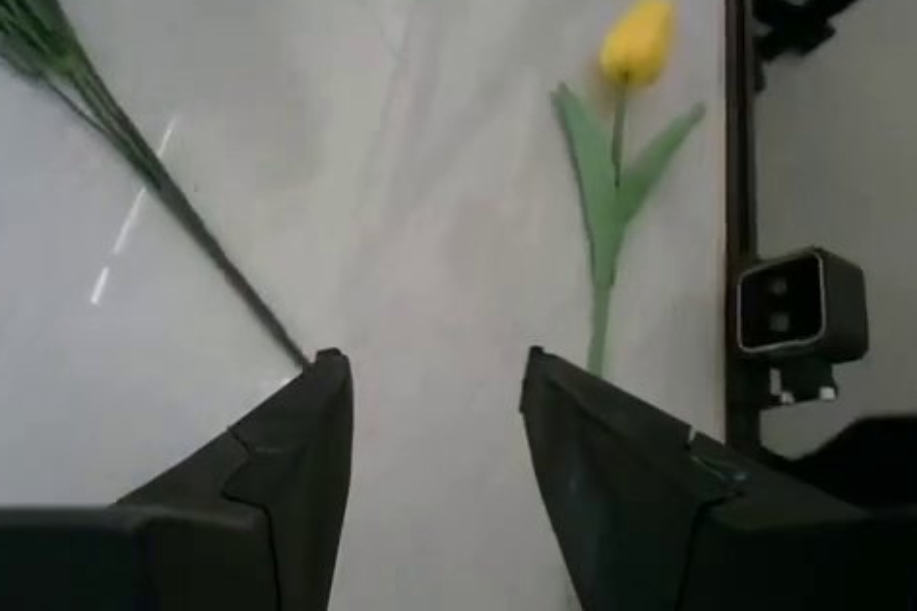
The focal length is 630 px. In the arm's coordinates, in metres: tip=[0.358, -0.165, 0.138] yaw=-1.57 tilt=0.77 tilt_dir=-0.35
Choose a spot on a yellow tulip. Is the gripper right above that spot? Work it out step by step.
Yellow tulip: pixel (636, 49)
Going straight down, the gripper lands at: (292, 447)
Offset right in the image ≈ 0.157 m
Offset up in the image ≈ 0.196 m
Image right, in the arm's axes = (cos(yaw), sin(yaw)) = (cos(-1.57), sin(-1.57)) = (0.001, -1.000)
Image up, in the arm's axes = (-sin(yaw), cos(yaw)) = (1.000, 0.001)
Move = offset right * image right + offset up * image up = 0.157 * (0.001, -1.000) + 0.196 * (1.000, 0.001) = (0.196, -0.157) m
Goal = tip + move = (0.358, -0.165) + (0.196, -0.157) = (0.554, -0.322) m
Length of the move = sqrt(0.196^2 + (-0.157)^2) = 0.251 m
Lined up (within 0.02 m)? 0.251 >= 0.02, so no
